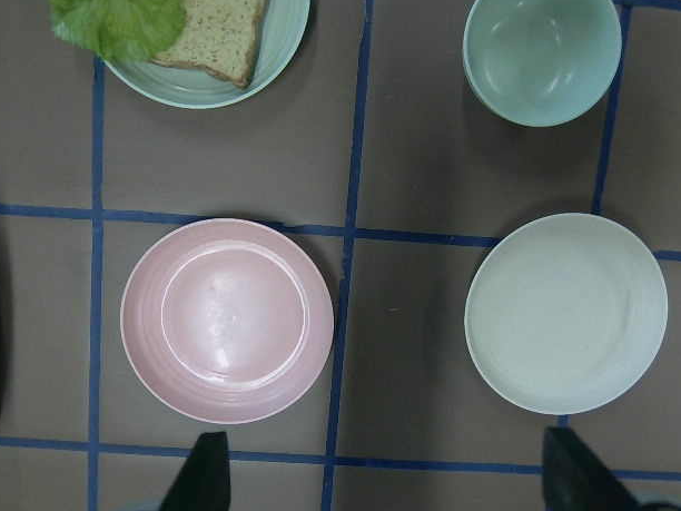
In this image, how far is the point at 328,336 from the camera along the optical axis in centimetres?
50.7

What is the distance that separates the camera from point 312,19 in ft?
1.569

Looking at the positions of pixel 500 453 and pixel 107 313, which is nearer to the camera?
pixel 107 313

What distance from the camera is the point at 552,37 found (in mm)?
476

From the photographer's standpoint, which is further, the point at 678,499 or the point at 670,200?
the point at 678,499

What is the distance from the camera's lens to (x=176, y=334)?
1.687 feet

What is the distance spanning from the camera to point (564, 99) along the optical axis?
0.470m

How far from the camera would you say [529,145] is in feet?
1.648

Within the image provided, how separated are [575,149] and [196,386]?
44.3 centimetres

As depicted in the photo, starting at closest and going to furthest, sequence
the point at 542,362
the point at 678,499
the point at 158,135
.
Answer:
the point at 158,135 → the point at 542,362 → the point at 678,499

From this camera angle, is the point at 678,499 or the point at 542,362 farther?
the point at 678,499

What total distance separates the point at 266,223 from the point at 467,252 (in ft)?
0.662

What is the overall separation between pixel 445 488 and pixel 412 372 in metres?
0.135

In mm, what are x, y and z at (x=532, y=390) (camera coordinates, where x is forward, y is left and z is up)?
(526, -196, -137)

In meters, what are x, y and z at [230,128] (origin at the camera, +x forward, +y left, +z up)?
(0.490, 0.104, 0.120)

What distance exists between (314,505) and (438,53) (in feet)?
1.562

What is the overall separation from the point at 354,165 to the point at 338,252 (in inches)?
3.39

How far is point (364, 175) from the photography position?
0.501m

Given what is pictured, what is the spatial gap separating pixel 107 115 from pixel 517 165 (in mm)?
395

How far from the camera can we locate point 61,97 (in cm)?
48.0

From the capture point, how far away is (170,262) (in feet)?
1.632

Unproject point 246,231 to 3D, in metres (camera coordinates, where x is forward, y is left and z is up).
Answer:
(0.490, 0.089, 0.023)

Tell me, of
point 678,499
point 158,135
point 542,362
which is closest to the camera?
point 158,135
